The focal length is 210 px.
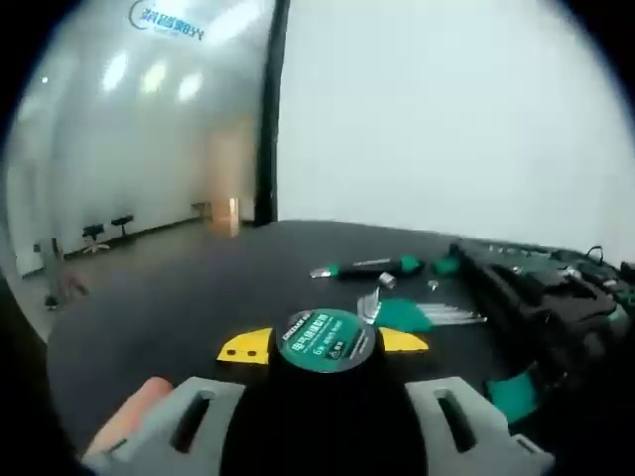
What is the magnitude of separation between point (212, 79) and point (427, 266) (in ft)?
2.077

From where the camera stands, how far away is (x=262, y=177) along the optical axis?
0.647m

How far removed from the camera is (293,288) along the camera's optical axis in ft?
0.754

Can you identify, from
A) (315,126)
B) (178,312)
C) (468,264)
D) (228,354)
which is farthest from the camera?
(315,126)

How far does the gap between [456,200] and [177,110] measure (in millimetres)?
746

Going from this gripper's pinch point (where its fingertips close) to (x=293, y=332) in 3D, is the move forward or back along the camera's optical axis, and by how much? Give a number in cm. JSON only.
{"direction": "back", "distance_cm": 3.0}

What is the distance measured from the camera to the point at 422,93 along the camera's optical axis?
45.3 cm

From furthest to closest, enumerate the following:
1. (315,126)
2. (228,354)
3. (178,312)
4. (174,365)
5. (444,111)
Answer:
(315,126) → (444,111) → (178,312) → (174,365) → (228,354)

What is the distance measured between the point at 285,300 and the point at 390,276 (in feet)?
0.414

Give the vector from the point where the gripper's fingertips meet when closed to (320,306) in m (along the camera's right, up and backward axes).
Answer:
(0.002, -0.016, -0.070)

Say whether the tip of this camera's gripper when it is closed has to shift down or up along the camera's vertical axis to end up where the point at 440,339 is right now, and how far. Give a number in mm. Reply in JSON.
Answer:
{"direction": "down", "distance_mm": 33}

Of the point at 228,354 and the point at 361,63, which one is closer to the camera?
the point at 228,354

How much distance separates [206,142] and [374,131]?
1.492ft

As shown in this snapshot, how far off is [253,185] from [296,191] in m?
0.142

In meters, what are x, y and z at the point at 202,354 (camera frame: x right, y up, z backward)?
(-0.085, -0.084, -0.116)

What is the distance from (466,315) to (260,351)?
191 millimetres

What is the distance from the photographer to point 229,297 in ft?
0.661

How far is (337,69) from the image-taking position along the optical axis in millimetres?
512

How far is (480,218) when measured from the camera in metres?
0.482

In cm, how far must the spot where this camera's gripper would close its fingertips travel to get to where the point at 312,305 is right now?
7.4

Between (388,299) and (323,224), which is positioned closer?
(388,299)

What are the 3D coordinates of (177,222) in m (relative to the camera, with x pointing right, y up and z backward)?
(-0.332, 0.034, -0.400)

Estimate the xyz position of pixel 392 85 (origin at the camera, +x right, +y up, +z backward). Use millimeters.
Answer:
(211, 450, -477)

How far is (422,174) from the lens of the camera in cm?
51.8

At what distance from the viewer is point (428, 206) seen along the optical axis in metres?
0.534

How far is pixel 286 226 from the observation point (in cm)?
56.4
